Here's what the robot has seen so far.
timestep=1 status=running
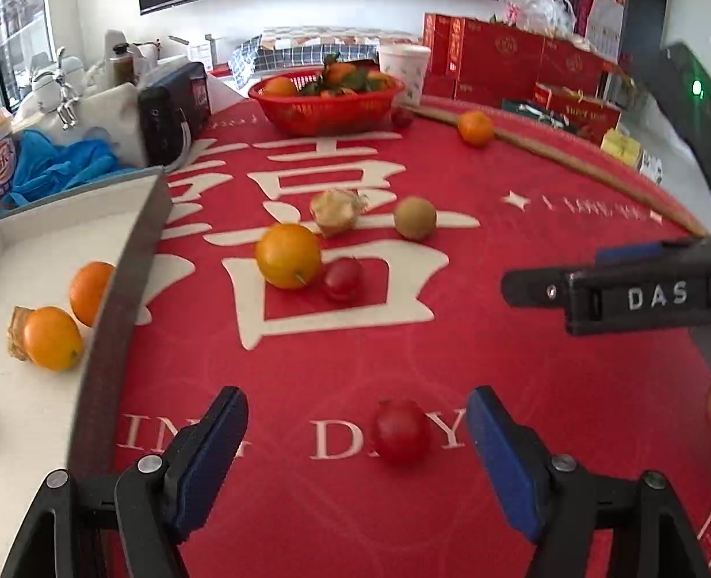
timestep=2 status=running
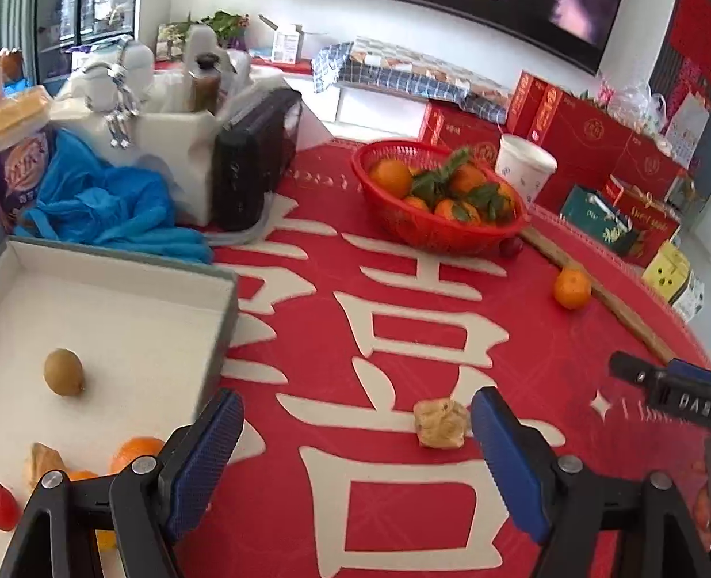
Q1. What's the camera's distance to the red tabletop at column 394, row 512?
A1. 6.0 inches.

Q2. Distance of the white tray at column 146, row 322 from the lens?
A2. 7.7 inches.

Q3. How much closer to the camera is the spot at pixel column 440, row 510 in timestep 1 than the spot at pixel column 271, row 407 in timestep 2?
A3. 2.8 inches.

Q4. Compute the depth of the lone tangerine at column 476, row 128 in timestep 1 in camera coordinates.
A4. 12.6 inches.

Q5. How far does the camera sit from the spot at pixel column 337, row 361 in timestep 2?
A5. 8.3 inches.

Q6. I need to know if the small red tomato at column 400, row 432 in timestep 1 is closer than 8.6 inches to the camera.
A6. Yep.

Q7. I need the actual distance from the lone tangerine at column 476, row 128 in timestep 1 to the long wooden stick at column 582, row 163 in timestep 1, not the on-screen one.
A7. 5.3 inches.

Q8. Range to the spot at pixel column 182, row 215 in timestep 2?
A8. 10.1 inches.

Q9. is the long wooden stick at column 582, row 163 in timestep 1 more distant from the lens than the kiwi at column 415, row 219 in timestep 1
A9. Yep.

